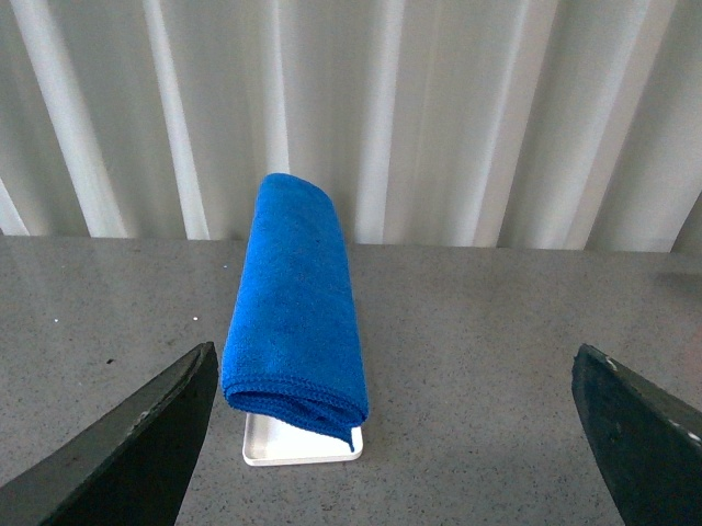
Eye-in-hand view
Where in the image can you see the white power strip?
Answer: No white power strip in view, so I can't say.
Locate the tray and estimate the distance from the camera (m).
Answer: (284, 443), 0.395 m
